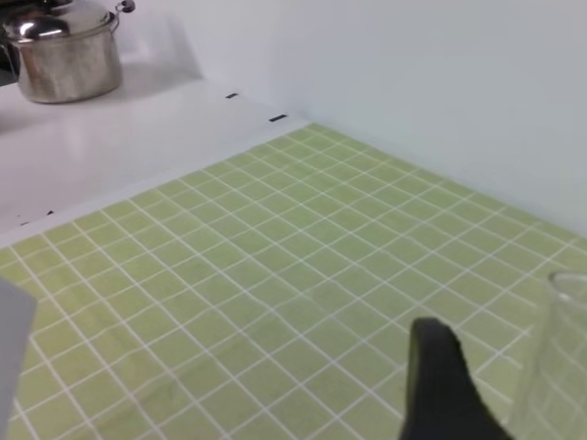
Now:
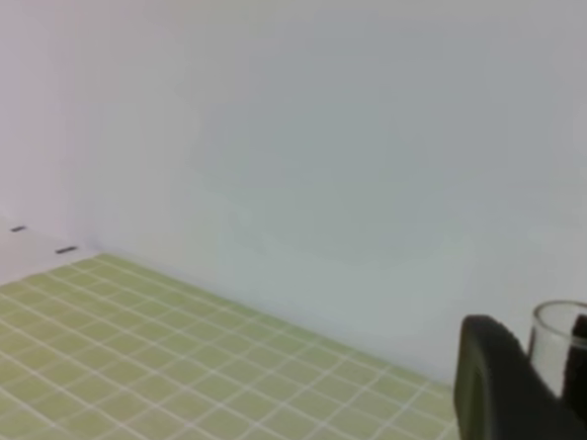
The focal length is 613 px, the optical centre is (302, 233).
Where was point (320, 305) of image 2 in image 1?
[540, 188]
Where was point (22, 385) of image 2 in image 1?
[267, 255]
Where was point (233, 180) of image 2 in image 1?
[452, 54]
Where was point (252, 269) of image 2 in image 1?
[466, 147]
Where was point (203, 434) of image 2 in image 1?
[431, 312]
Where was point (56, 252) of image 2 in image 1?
[269, 120]
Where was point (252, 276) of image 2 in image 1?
[466, 154]
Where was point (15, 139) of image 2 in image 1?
[227, 6]
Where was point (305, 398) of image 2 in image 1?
[526, 284]
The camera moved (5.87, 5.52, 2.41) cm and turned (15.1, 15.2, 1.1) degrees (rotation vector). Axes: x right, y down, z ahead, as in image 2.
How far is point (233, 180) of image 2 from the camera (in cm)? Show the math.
Same point in image 1: (452, 54)
Lens distortion: small
With the camera's turn undone = (452, 54) rotated by (-15.1, -15.2, -1.1) degrees = (281, 223)
Parallax in x = 281 - 233 = 48 px
Pixels from centre = 281 - 302 = -21 px
Depth = (focal length × move right - pixels from centre × move ahead) / parallax = (613 × 5.87 - (-21) × 2.41) / 48 = (3598.31 - (-50.61)) / 48 = 3648.92 / 48 = 76.0 cm
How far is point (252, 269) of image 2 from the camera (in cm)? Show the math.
Same point in image 1: (466, 147)
Lens distortion: small
With the camera's turn undone = (466, 147) rotated by (-15.1, -15.2, -1.1) degrees = (298, 309)
Parallax in x = 298 - 252 = 46 px
Pixels from centre = 298 - 302 = -4 px
Depth = (focal length × move right - pixels from centre × move ahead) / parallax = (613 × 5.87 - (-4) × 2.41) / 46 = (3598.31 - (-9.64)) / 46 = 3607.95 / 46 = 78.4 cm
